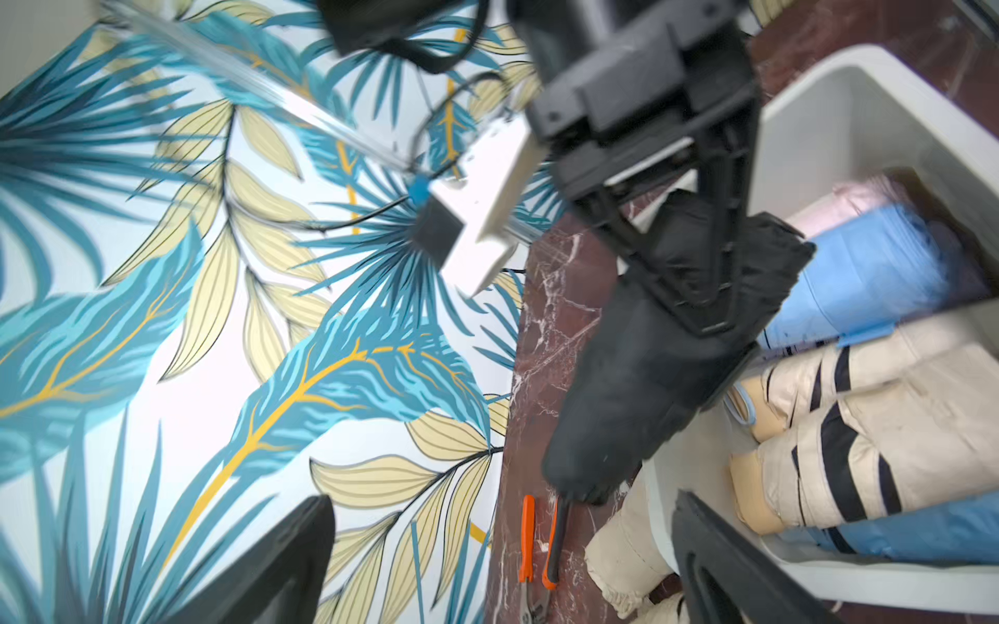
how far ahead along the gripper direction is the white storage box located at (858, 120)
Roughly 22.6cm ahead of the tips.
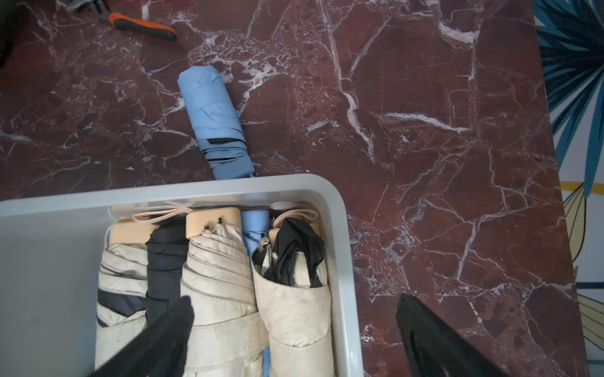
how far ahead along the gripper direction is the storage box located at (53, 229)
Roughly 8.1cm ahead of the tips.
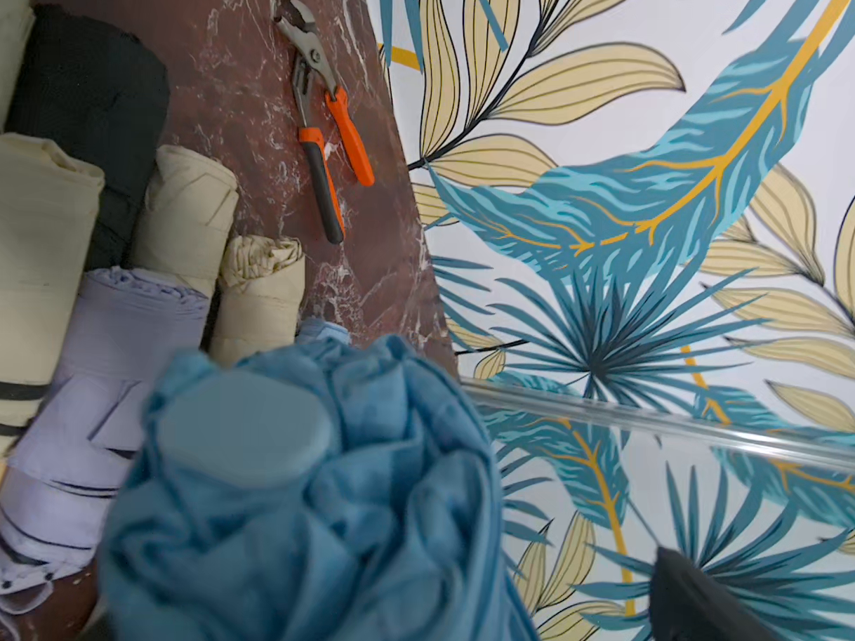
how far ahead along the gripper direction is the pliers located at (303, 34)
Roughly 40.7cm ahead of the tips.
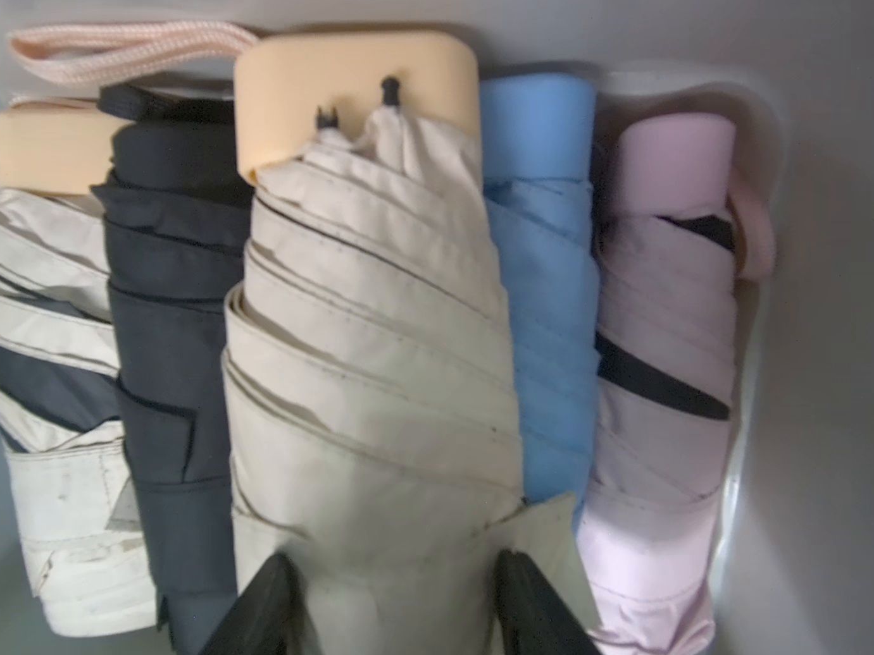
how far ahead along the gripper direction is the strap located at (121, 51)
Roughly 4.9cm ahead of the tips.
